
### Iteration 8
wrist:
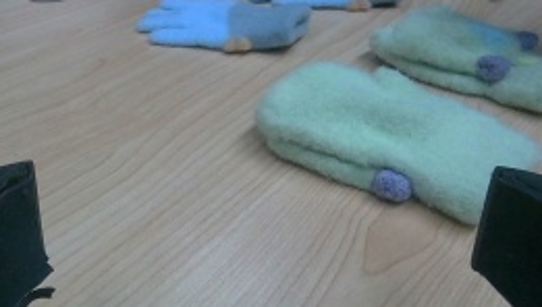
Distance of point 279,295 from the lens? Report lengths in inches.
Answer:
6.0 inches

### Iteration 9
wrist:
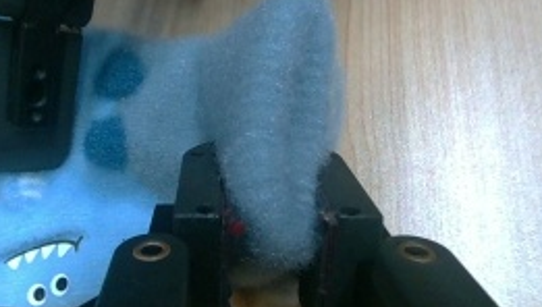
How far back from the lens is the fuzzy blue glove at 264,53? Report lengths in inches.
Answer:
3.5 inches
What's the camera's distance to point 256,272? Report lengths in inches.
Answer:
3.5 inches
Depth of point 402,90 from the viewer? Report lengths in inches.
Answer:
5.4 inches
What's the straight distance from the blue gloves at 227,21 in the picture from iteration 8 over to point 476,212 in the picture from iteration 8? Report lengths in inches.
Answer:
8.8 inches

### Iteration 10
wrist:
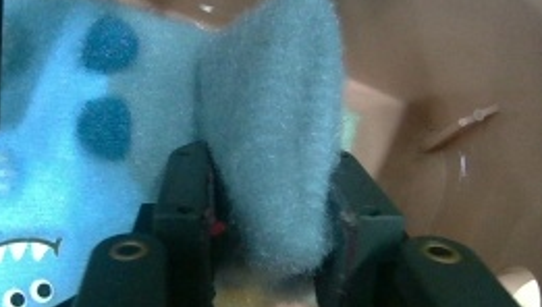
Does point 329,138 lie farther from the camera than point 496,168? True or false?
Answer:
False
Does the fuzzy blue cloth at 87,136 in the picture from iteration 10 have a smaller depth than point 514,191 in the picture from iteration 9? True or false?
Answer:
True
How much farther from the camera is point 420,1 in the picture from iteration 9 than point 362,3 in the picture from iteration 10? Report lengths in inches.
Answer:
1.1 inches
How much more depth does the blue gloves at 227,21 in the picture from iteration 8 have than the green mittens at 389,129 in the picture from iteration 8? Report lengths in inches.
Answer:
5.0 inches
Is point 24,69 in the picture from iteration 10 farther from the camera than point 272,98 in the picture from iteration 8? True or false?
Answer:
False
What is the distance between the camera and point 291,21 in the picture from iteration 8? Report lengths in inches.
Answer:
12.3 inches
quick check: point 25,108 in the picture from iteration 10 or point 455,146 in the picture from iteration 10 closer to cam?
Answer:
Point 25,108 in the picture from iteration 10
